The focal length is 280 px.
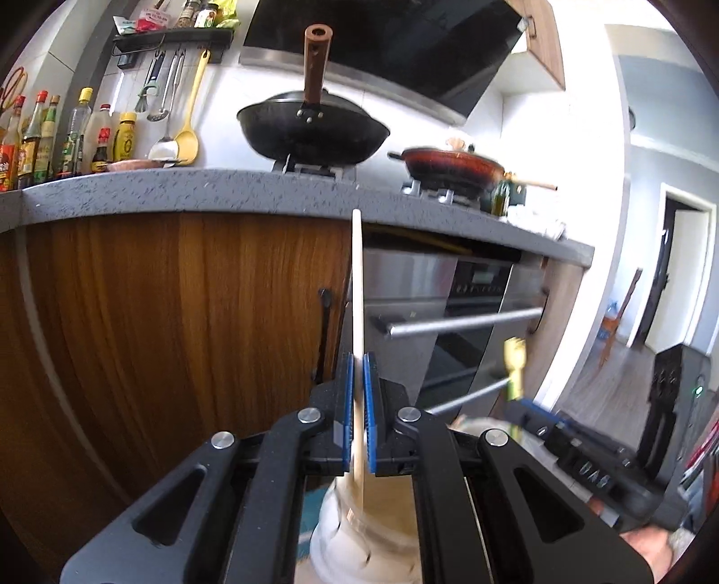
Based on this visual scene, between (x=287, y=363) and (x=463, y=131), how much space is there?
3.935 feet

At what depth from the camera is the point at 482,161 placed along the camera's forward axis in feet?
2.053

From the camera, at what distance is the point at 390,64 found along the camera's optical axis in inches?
27.03

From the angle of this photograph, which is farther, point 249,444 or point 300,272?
point 300,272

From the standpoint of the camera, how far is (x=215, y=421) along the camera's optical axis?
0.358m

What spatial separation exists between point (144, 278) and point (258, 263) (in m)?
0.144

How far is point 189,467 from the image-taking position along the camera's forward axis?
54 millimetres

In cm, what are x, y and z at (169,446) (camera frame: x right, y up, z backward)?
(-31.2, -25.4, -33.3)

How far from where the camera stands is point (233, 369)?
1.131 ft

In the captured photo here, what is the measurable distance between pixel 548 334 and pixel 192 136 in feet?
4.345

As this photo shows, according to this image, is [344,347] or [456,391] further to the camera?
[456,391]

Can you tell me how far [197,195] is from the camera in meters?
0.230

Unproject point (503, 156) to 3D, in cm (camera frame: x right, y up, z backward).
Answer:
(74.4, 70.1, -112.6)

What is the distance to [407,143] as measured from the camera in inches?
36.81

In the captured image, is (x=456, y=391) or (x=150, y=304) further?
(x=456, y=391)

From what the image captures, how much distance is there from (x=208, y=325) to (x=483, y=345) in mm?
573

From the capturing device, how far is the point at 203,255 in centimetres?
27.8

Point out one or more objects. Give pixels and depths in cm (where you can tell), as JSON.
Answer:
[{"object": "cream ceramic holder", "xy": [360, 535]}, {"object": "grey speckled counter", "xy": [180, 193], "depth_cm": 22.1}]
